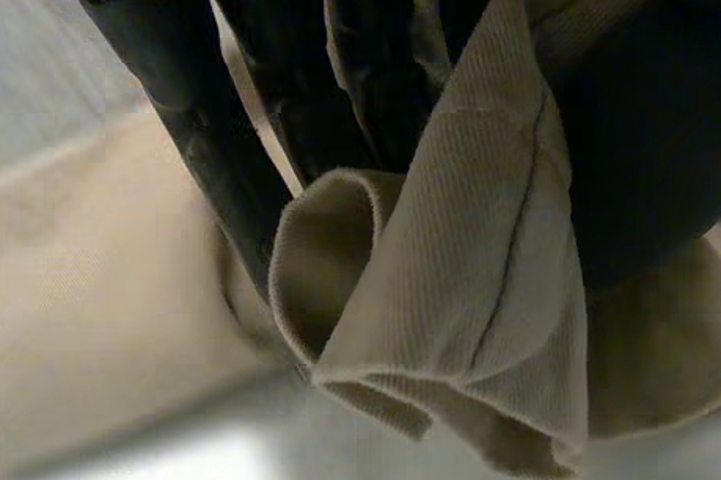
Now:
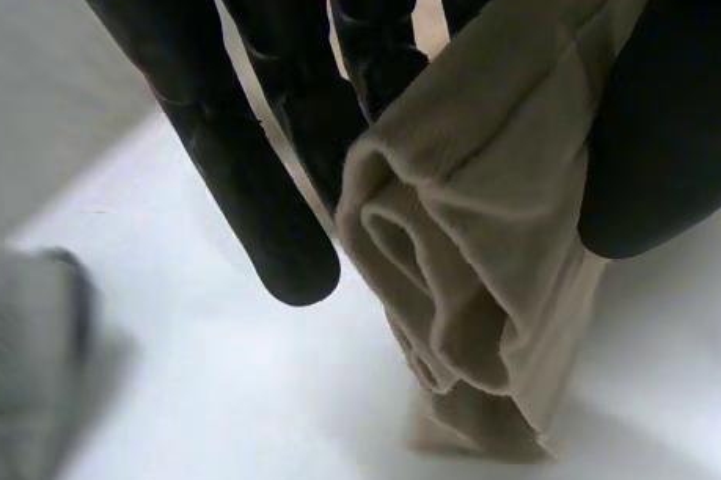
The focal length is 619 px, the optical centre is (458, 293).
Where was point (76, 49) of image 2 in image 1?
[15, 46]
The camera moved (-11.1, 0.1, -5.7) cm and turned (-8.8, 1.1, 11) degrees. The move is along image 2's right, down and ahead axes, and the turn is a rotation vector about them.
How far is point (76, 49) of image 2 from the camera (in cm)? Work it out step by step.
Same point in image 1: (15, 46)
Lens distortion: small
Corrected for the turn = (15, 46) rotated by (8.8, -1.1, -11) degrees = (-86, 25)
Parallax in x = -86 - 76 = -162 px
Pixels from centre = -86 - 458 = -544 px
Depth = (focal length * move right - pixels from centre * move ahead) / parallax = (619 * (-11.1) - (-544) * (-5.7)) / (-162) = (-6870.9 - 3100.8) / (-162) = -9971.7 / (-162) = 61.6 cm
